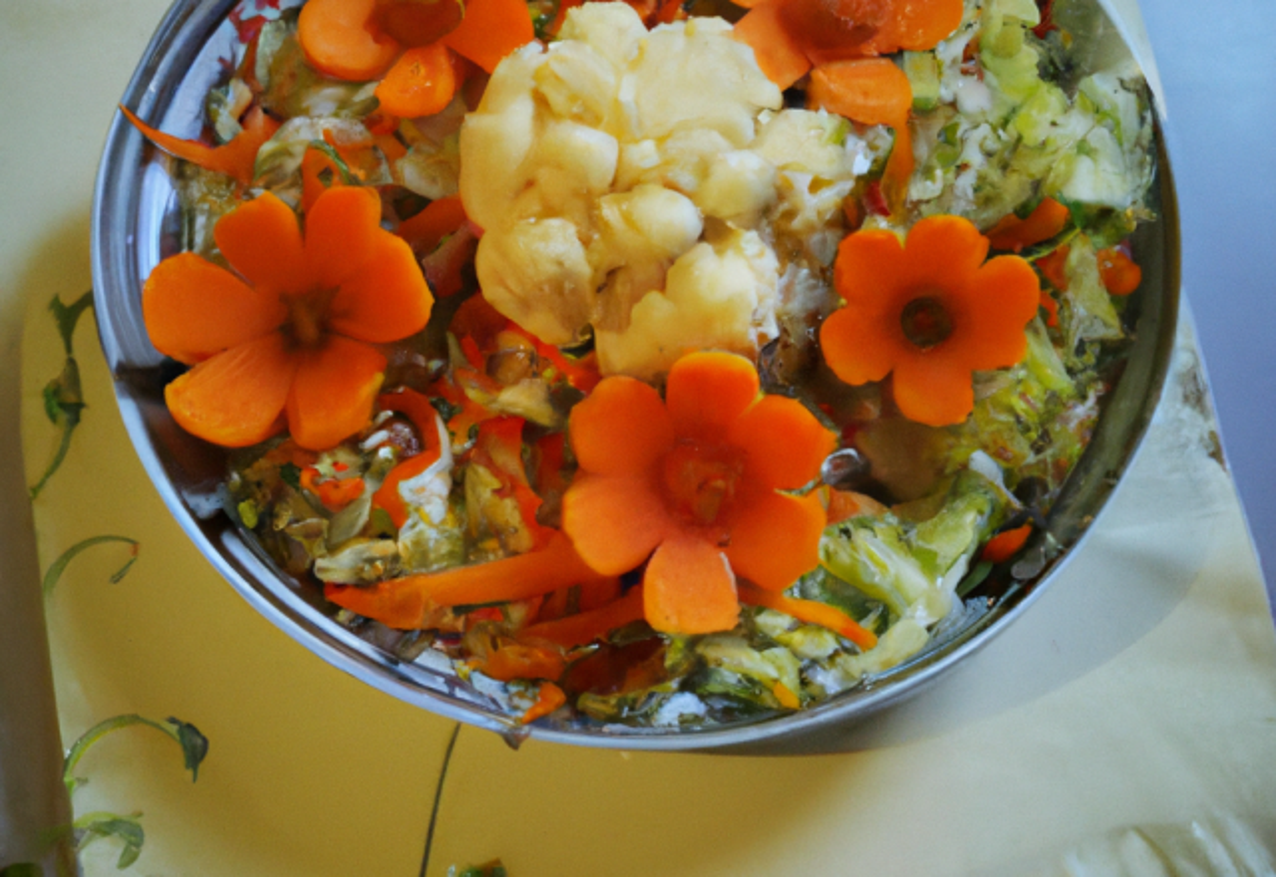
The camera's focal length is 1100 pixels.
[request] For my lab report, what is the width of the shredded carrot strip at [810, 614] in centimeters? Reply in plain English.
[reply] 0.4 cm wide.
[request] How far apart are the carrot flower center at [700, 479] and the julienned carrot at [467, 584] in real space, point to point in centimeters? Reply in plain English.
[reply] 4.8 cm
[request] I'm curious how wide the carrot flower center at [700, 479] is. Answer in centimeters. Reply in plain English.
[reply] It measures about 1.3 cm.
